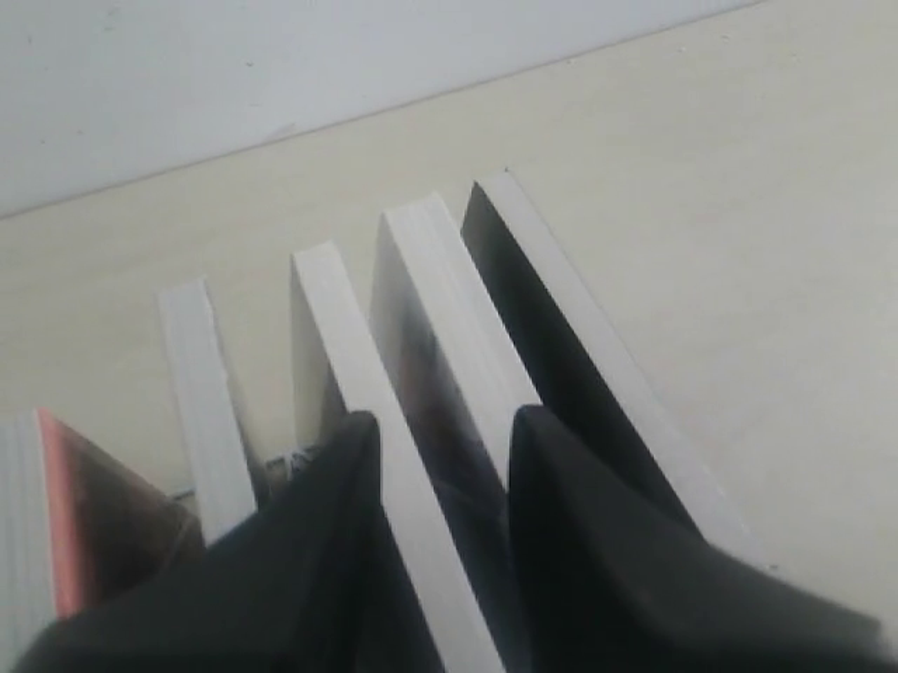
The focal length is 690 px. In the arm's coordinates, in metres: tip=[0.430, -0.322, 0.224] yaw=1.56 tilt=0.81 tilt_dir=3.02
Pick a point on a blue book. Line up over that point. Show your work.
Blue book: pixel (351, 344)
Going straight down, the gripper lands at: (435, 519)
Gap right in the image ≈ -0.020 m
Gap up in the image ≈ 0.043 m
Image right, in the arm's axes = (cos(yaw), sin(yaw)) = (cos(1.56), sin(1.56)) = (0.011, 1.000)
Image up, in the arm's axes = (-sin(yaw), cos(yaw)) = (-1.000, 0.011)
Move = gap right · image right + gap up · image up = -0.020 · (0.011, 1.000) + 0.043 · (-1.000, 0.011) = (-0.043, -0.020) m
Target = tip + move = (0.430, -0.322) + (-0.043, -0.020) = (0.387, -0.342) m
Distance to move = √((-0.043)² + (-0.020)²) = 0.047 m
Lined up before the move (within 0.02 m)? 0.047 ≥ 0.02, so no
